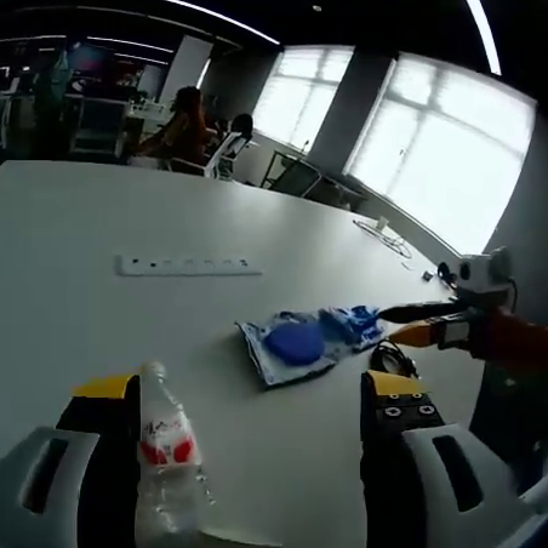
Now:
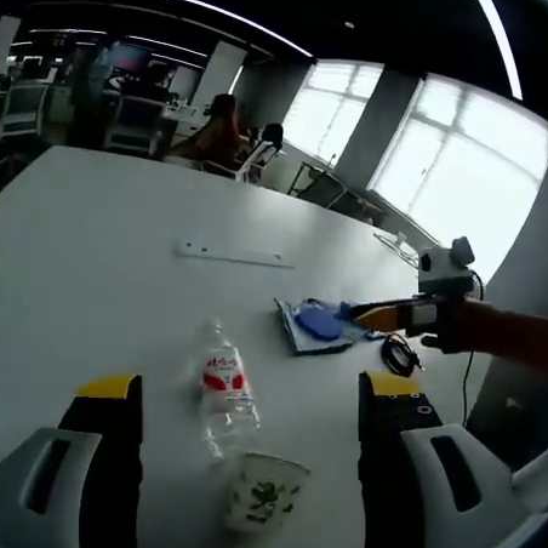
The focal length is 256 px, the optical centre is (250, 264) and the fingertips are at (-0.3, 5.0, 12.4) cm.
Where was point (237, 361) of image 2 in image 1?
[181, 423]
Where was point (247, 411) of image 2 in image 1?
[196, 484]
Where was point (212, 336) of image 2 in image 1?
[154, 386]
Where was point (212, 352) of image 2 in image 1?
[151, 411]
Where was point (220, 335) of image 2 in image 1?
[162, 386]
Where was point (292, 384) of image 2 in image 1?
[263, 423]
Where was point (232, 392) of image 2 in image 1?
[174, 465]
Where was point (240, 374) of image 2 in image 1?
[187, 437]
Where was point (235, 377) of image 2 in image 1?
[179, 446]
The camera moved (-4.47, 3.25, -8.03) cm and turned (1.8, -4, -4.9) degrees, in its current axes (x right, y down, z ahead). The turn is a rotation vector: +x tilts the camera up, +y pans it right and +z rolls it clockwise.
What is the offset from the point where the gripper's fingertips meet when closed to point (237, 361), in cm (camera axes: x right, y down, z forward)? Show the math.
Same point in image 1: (181, 423)
Lens distortion: too large to triangulate
Depth by eye ≈ 26.8 cm
Right of the camera ≈ -1.5 cm
Down from the camera ≈ 10.7 cm
Offset = (right, down, depth) - fingertips = (-1.5, 10.7, 26.8) - (-0.3, 5.0, 12.4) = (-1.2, 5.7, 14.4) cm
Would closing now pinch that exact spot? no
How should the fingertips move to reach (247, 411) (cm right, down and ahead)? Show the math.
Same point in image 1: (196, 484)
Lens distortion: too large to triangulate
Depth by eye ≈ 22.3 cm
Right of the camera ≈ -0.3 cm
Down from the camera ≈ 14.5 cm
Offset = (right, down, depth) - fingertips = (-0.3, 14.5, 22.3) - (-0.3, 5.0, 12.4) = (0.0, 9.5, 9.9) cm
Would closing now pinch that exact spot? no
